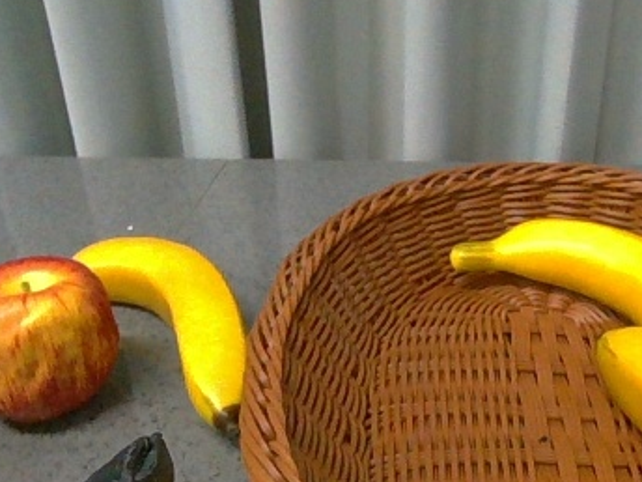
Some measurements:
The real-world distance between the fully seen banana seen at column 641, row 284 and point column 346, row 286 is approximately 6 inches.
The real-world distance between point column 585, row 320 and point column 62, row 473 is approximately 10 inches.
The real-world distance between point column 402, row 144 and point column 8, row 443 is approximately 17 inches.
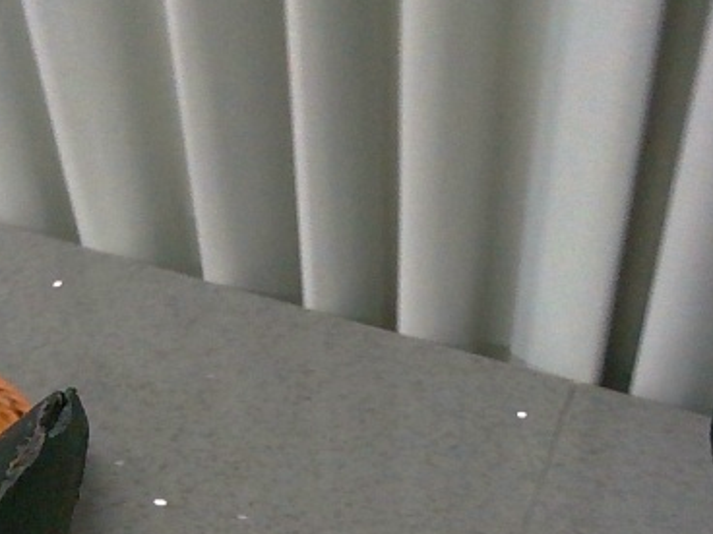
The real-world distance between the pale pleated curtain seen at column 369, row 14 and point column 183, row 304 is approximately 12 inches.
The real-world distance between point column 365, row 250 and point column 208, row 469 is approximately 8 inches.
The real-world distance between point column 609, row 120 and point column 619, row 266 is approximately 4 inches.
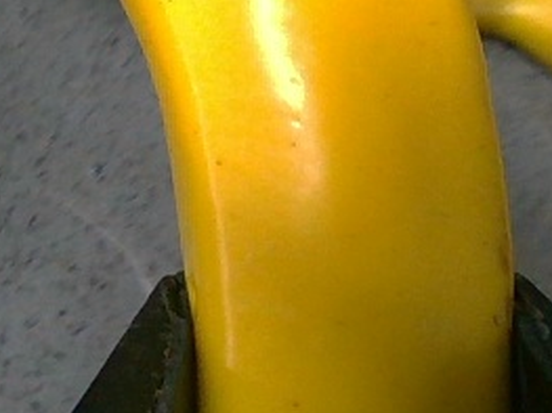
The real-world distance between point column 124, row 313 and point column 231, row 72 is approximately 6 inches.
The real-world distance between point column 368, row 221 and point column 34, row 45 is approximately 7 inches.
